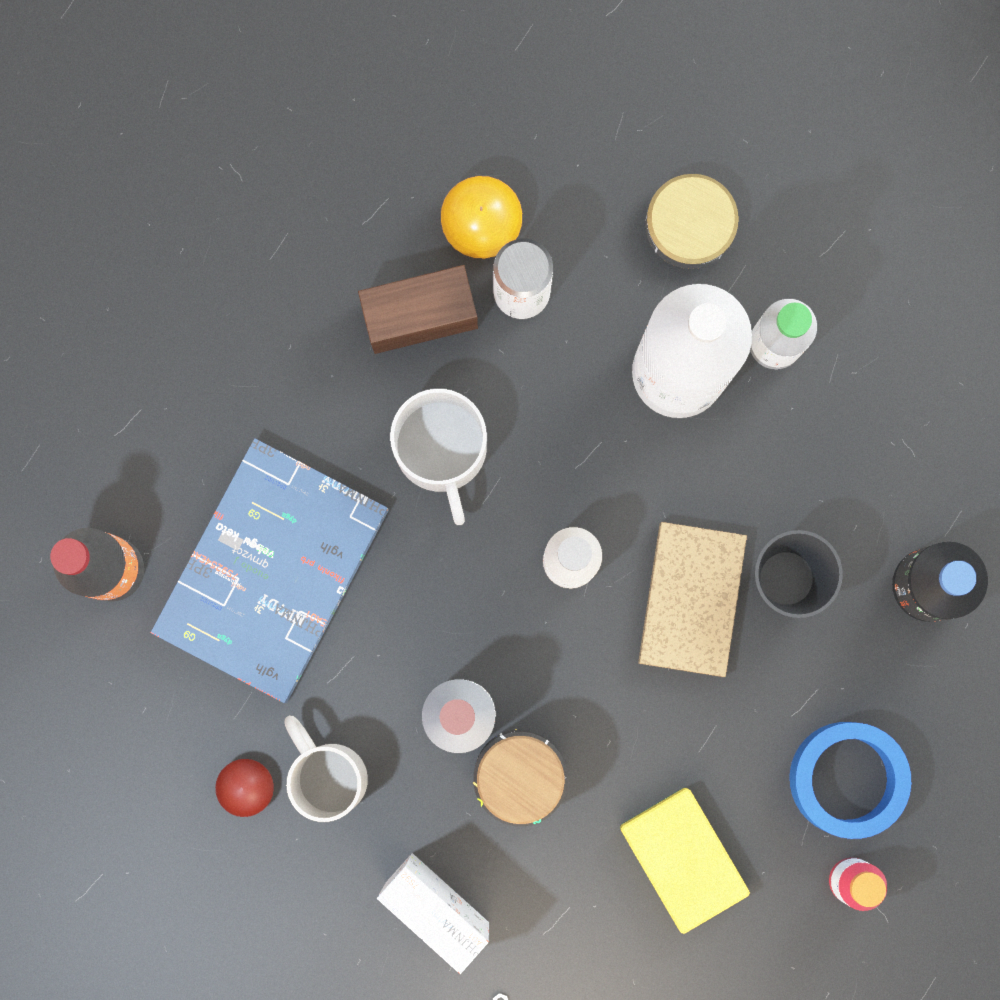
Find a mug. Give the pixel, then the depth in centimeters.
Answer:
(323,777), 223.4 centimeters

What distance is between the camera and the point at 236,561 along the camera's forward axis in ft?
7.29

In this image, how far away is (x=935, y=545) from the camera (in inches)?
84.72

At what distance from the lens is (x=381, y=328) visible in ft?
7.20

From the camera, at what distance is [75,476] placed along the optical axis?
7.413ft

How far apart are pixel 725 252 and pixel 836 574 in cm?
32.9

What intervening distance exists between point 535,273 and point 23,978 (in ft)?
2.62

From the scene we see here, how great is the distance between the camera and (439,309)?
2.20m

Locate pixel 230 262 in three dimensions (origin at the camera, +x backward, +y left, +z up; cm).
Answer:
(-227.5, 25.4, 22.4)

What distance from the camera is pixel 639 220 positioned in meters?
2.28

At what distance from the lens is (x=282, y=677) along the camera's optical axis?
2215mm

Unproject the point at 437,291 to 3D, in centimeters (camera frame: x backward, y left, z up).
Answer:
(-219.7, 5.7, 19.0)

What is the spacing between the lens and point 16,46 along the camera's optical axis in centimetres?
229.1

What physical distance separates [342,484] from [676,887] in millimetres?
479

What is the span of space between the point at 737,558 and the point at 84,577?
1.957 ft
